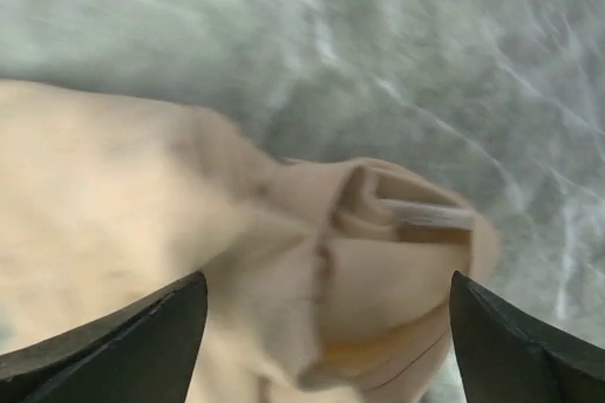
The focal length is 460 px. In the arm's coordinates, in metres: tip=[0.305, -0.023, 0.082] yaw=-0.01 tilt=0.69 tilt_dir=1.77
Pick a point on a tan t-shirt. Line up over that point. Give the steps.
Tan t-shirt: at (392, 266)
Where the gripper would land: (336, 270)
Gap right in the image ≈ 0.019 m
Gap up in the image ≈ -0.001 m
Image right, in the arm's axes = (cos(yaw), sin(yaw)) = (cos(-0.01), sin(-0.01)) = (1.000, -0.010)
Image up, in the arm's axes = (-sin(yaw), cos(yaw)) = (0.010, 1.000)
Move = gap right × image right + gap up × image up = 0.019 × (1.000, -0.010) + (-0.001) × (0.010, 1.000) = (0.019, -0.001) m
Goal = tip + move = (0.305, -0.023) + (0.019, -0.001) = (0.324, -0.024) m
Distance to move = √(0.019² + (-0.001)²) = 0.019 m
Lined up before the move (within 0.02 m)? 0.019 < 0.02, so yes
